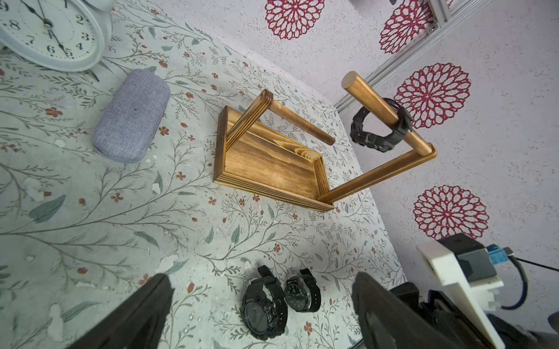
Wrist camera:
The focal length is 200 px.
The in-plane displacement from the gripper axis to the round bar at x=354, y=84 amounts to 9.7cm to the right and 7.3cm up.
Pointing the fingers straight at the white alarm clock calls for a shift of 24.1cm to the left and 12.3cm up.
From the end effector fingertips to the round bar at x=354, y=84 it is 20.9cm.
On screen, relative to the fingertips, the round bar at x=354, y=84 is higher.
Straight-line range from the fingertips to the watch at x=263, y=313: 21.3cm.
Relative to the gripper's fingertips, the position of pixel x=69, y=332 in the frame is lower.
